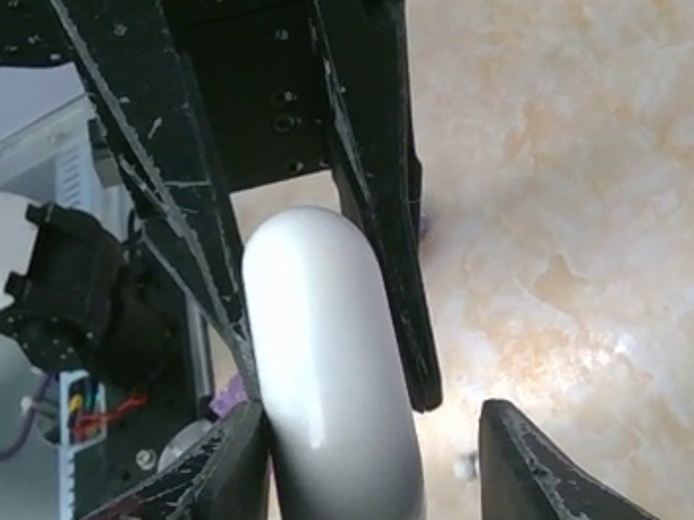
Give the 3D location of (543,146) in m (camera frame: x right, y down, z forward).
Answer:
(0.130, -0.075, 0.560)

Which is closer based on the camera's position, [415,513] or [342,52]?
[415,513]

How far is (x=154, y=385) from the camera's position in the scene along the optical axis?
0.605 meters

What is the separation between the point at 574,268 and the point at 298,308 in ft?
1.268

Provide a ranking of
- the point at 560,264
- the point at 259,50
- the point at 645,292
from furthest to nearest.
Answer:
the point at 560,264 > the point at 645,292 > the point at 259,50

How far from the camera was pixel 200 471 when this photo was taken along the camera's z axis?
10.6 cm

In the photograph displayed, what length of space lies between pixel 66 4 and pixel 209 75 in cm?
4.5

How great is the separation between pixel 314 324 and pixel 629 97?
0.456 meters

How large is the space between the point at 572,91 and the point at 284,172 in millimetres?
396

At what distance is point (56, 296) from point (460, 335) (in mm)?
241

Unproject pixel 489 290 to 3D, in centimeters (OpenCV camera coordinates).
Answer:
(9.0, 1.9, 52.7)

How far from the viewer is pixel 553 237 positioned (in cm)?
52.4

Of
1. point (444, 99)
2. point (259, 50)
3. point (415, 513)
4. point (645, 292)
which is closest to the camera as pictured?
point (415, 513)

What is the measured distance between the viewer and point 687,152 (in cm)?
50.9

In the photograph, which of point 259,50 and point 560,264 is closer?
point 259,50

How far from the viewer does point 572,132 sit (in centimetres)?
55.5

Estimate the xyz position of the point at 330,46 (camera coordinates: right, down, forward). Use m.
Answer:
(-0.003, -0.041, 0.166)

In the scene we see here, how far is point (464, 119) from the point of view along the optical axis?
1.977 feet

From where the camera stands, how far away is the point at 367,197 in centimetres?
17.0

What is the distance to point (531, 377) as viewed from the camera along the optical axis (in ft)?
1.603

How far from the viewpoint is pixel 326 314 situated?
0.148 meters

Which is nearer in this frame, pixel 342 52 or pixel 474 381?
pixel 342 52

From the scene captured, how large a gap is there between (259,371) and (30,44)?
0.607ft
